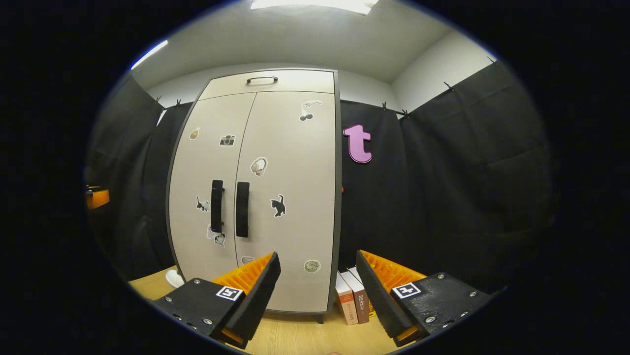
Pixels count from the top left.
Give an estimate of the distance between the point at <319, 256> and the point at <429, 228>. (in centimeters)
69.2 cm
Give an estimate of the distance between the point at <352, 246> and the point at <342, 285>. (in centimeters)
56.8 cm
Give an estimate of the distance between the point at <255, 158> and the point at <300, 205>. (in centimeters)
19.0 cm
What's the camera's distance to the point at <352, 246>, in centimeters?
92.8 cm
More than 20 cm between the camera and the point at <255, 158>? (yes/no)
Yes
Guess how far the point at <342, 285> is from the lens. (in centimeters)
39.0 cm
